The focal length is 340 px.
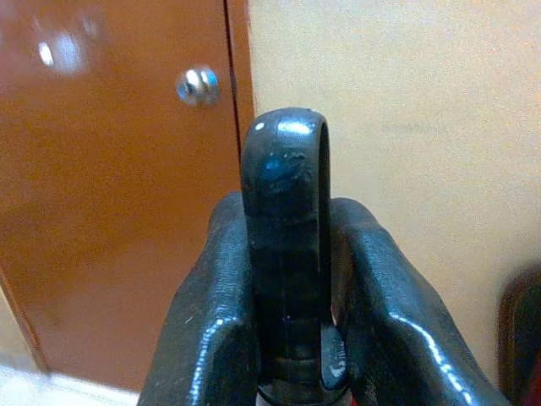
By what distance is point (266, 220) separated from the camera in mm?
61

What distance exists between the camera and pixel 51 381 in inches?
42.37

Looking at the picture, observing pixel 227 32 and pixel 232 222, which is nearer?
pixel 232 222

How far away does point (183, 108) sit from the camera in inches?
23.54

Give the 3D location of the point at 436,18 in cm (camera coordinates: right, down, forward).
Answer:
(21.7, -23.4, 44.0)

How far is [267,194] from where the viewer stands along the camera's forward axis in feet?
0.197

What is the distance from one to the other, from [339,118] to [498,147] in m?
0.229

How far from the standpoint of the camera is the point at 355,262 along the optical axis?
0.067 metres

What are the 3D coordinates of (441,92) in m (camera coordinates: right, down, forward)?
(0.240, -0.147, 0.473)

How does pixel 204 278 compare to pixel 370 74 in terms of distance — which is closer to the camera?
pixel 204 278

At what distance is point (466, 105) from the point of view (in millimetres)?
472

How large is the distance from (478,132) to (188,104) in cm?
45.8

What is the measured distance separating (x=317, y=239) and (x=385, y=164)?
1.653 ft

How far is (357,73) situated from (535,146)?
26.7 centimetres

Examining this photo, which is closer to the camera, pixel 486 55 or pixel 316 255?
pixel 316 255

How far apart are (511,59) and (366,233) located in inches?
19.87

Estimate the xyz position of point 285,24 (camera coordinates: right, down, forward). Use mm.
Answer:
(22, -254, 498)

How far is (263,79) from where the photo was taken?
0.540 meters

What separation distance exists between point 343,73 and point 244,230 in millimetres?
478

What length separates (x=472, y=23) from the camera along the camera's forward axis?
1.419ft

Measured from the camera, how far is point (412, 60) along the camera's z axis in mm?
466
